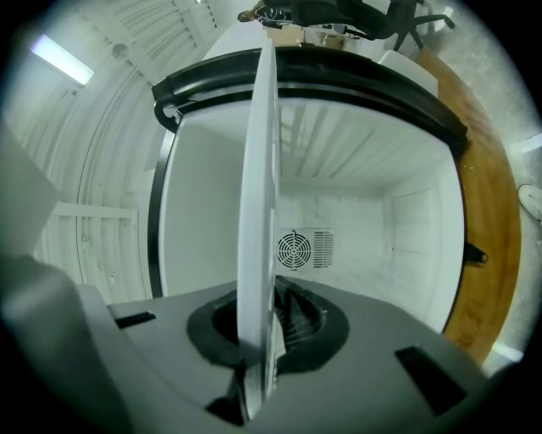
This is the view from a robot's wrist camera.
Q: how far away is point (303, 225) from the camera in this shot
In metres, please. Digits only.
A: 0.311
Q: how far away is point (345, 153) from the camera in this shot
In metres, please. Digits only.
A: 0.195
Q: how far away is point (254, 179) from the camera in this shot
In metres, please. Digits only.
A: 0.059
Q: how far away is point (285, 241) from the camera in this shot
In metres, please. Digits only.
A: 0.309
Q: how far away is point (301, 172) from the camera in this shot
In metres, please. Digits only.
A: 0.269
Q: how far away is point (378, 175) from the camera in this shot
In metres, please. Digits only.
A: 0.244
